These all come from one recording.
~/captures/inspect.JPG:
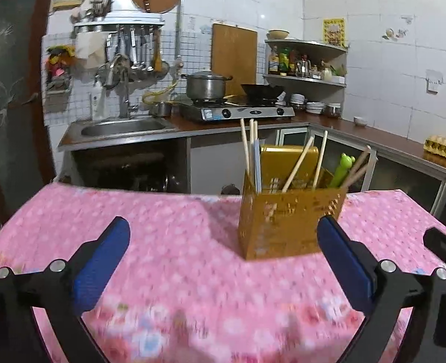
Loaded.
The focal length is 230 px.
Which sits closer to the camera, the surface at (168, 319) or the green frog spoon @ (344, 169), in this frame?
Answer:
Should be the surface at (168, 319).
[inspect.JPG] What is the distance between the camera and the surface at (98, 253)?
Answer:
Close to 0.08 m.
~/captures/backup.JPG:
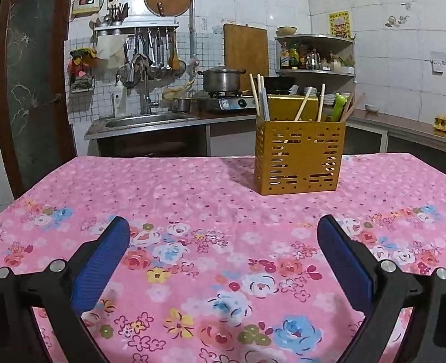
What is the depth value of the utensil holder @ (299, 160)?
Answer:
Roughly 0.37 m from the viewpoint.
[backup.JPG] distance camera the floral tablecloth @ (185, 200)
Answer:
The camera is 0.38 m from the floral tablecloth @ (185, 200).
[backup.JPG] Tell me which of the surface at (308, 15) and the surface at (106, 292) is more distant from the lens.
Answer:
The more distant is the surface at (308, 15).
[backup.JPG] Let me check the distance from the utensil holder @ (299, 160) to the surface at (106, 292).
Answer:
Approximately 0.34 m.
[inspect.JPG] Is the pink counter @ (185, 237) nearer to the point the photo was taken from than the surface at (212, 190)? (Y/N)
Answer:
Y
